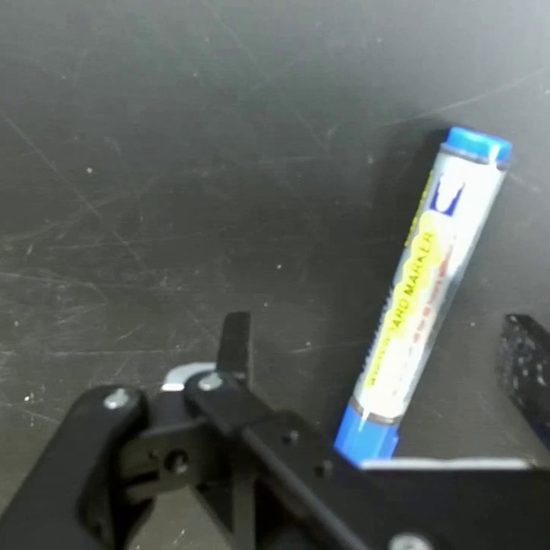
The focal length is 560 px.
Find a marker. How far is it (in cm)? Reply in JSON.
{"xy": [426, 283], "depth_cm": 16.1}
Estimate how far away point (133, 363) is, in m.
0.196
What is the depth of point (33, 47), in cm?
15.9
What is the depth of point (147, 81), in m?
0.161
